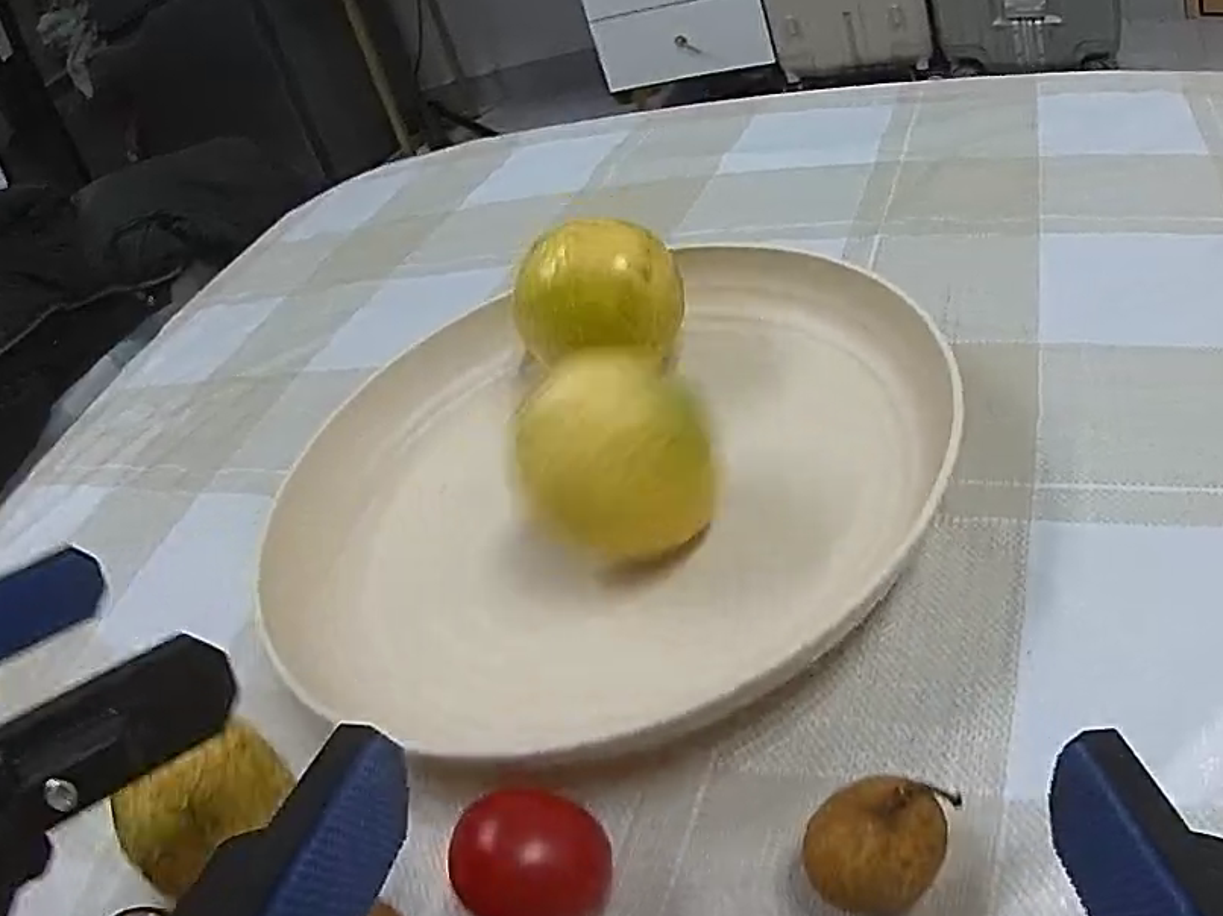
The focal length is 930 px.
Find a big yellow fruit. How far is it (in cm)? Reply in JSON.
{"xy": [606, 442], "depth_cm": 20.9}
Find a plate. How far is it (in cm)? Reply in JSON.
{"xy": [421, 613], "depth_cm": 24.0}
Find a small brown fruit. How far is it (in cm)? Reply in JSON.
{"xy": [876, 845], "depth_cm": 14.5}
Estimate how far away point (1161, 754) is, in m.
0.17
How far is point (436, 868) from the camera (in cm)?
18.4
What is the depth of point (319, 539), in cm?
25.6
